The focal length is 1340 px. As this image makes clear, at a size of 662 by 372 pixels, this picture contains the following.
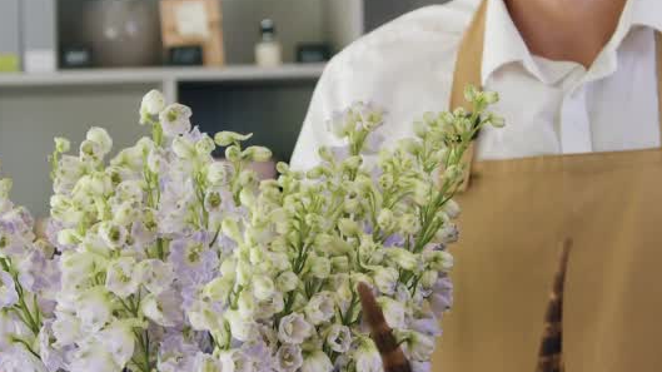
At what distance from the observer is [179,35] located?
291cm

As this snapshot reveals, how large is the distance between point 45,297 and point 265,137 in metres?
2.33

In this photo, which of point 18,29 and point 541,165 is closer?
point 541,165

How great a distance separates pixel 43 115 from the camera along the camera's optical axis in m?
3.14

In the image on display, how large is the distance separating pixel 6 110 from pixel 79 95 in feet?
0.55

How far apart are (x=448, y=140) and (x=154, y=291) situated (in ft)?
0.62

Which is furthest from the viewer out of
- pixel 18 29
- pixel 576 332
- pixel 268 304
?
pixel 18 29

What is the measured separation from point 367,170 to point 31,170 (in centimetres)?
246

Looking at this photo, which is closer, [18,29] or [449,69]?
[449,69]

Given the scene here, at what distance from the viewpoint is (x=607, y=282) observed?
138 centimetres

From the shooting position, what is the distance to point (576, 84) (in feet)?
4.74

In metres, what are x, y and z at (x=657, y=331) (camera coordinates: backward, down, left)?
(-1.35, 0.15, -0.33)

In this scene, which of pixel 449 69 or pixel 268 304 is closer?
pixel 268 304

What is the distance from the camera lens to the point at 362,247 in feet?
2.42

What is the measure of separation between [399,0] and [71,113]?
0.81 m

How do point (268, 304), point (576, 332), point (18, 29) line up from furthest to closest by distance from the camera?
point (18, 29) → point (576, 332) → point (268, 304)

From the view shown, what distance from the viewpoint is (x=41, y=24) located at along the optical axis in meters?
2.83

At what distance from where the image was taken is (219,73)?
2788 mm

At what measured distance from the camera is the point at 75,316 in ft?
2.37

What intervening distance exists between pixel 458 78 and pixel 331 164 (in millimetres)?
743

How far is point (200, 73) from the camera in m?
2.80

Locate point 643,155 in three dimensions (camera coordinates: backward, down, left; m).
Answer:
(-1.41, -0.03, -0.33)

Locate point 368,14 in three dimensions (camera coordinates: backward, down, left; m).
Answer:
(-3.12, -0.40, -0.09)
